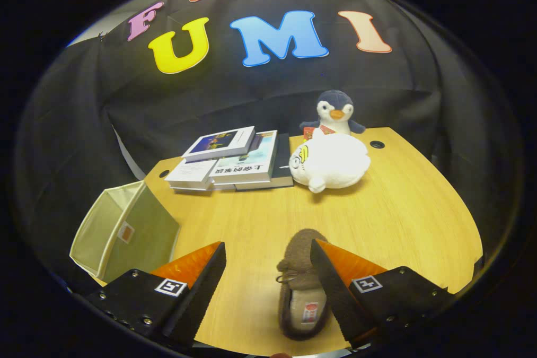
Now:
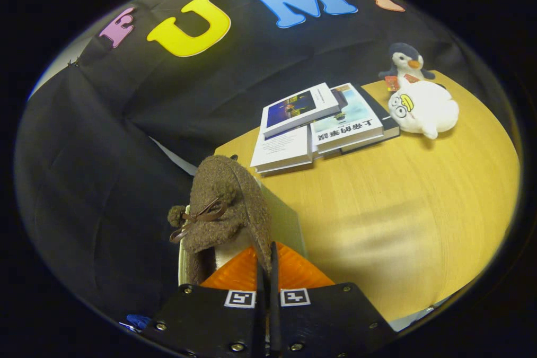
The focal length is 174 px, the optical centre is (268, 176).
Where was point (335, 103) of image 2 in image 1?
[243, 145]
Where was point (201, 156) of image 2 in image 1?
[148, 164]
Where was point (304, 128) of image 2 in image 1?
[214, 161]
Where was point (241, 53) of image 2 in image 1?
[206, 83]
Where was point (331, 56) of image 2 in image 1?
[279, 102]
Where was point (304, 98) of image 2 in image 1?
[228, 136]
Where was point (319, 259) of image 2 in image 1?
hidden
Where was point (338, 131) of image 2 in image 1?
[231, 169]
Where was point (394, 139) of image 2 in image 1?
[286, 188]
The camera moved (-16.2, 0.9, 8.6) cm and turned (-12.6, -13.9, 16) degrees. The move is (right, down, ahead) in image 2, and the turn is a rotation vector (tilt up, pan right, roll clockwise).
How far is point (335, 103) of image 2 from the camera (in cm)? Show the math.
Same point in image 1: (243, 145)
Lens distortion: too large to triangulate
Depth by eye ≈ 38.2 cm
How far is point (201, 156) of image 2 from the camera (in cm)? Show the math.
Same point in image 1: (148, 164)
Lens distortion: too large to triangulate
Depth by eye ≈ 96.5 cm
